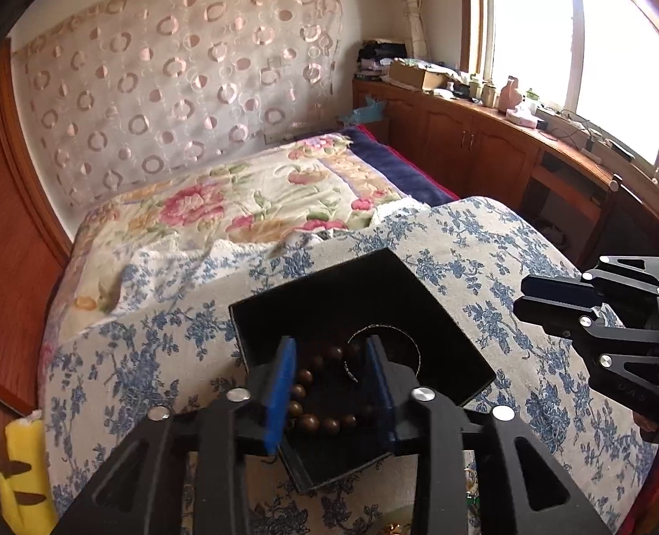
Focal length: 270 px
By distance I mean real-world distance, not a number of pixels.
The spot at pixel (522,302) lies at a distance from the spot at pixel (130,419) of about 30.7 cm.
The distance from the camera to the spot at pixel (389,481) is 13.6 cm.
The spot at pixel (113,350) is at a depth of 20.4 cm.
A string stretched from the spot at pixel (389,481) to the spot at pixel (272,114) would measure 207.3 cm.
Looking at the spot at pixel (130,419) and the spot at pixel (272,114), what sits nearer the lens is the spot at pixel (130,419).
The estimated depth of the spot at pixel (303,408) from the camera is 17.2 cm.
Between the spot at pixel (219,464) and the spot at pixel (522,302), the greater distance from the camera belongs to the spot at pixel (522,302).
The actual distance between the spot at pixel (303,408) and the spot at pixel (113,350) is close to 20.9 cm.
